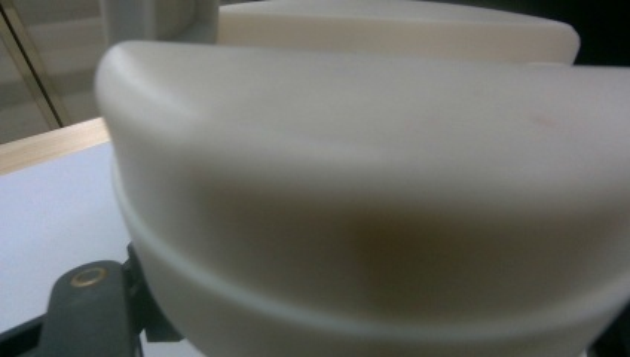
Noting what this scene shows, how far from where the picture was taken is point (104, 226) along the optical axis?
0.173 m

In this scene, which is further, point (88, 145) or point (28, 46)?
point (28, 46)

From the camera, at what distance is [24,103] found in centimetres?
104.2

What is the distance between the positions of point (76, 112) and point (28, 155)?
3.648 ft

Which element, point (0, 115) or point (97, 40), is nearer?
point (0, 115)

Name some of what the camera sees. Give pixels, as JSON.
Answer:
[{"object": "cream plastic container", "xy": [372, 223]}]

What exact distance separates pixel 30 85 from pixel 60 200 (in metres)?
1.182

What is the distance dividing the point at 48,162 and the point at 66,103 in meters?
1.167

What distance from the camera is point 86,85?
3.774 feet

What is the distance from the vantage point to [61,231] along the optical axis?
170 millimetres

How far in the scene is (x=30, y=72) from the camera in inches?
40.12

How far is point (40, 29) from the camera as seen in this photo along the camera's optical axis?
997 mm

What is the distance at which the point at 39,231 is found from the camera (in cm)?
16.9

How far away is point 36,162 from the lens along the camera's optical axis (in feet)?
0.851

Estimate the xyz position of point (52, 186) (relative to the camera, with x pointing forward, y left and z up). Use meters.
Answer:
(0.199, 0.164, -0.005)

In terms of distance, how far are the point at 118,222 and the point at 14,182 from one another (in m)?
0.089

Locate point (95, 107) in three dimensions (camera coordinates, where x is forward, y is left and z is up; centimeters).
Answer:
(120.2, 82.5, 26.7)

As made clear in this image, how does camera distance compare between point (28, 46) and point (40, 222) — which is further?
point (28, 46)
